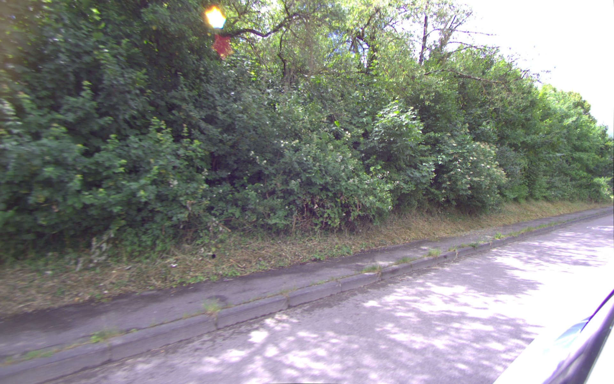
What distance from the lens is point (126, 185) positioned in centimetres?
408

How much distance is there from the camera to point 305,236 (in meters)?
7.05

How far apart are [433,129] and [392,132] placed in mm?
3536

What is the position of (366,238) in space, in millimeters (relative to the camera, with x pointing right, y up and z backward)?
(1579, -1204, -7886)

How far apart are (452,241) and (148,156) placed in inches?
301

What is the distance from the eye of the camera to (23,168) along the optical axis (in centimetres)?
338

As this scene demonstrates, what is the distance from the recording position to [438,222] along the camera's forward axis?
10.8 meters

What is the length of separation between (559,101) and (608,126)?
626cm

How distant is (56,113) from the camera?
4012 millimetres

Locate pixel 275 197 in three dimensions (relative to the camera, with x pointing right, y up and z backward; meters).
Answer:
(-0.65, -0.21, -7.52)

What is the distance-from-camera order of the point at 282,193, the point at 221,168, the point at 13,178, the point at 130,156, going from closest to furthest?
1. the point at 13,178
2. the point at 130,156
3. the point at 221,168
4. the point at 282,193

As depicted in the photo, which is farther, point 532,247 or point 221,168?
point 532,247

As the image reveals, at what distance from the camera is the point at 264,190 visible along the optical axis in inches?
252

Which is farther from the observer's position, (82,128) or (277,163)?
(277,163)

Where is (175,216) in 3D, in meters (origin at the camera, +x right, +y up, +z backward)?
(-1.91, -0.40, -4.76)

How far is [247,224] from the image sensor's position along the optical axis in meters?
6.18

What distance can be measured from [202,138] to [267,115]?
5.32 ft

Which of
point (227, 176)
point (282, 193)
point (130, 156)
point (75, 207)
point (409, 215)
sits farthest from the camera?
point (409, 215)

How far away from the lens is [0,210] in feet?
11.6

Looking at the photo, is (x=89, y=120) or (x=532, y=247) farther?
(x=532, y=247)

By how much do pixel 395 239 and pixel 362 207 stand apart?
152 centimetres

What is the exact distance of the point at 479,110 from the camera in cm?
1360

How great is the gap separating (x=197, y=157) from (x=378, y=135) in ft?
15.6
